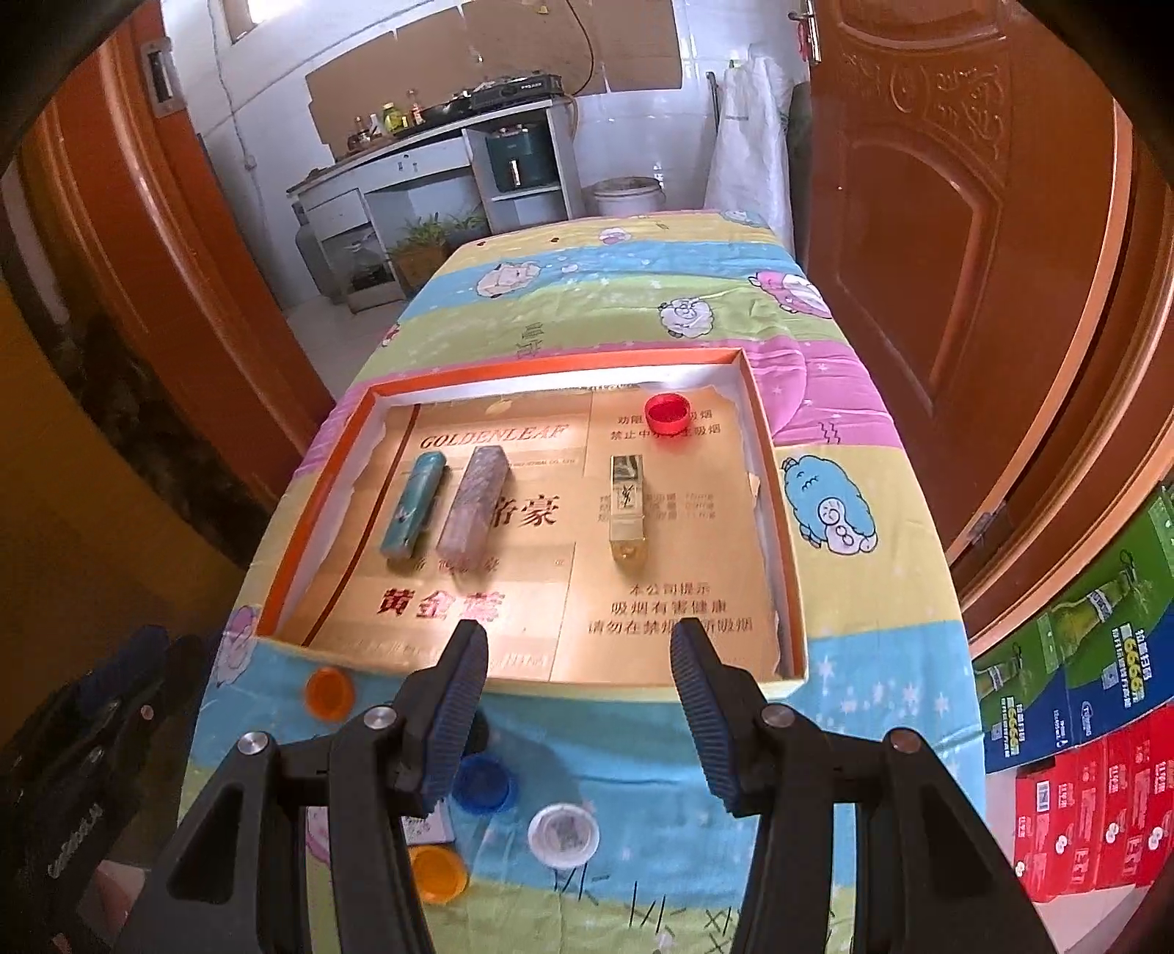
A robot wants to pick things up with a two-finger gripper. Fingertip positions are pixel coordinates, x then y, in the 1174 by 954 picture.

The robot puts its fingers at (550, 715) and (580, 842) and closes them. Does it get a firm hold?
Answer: No

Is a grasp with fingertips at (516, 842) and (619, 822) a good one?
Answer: Yes

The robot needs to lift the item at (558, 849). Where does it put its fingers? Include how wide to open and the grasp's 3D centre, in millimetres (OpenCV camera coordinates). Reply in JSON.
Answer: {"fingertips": [[514, 835], [619, 831]], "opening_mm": 48, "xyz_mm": [-8, 142, 162]}

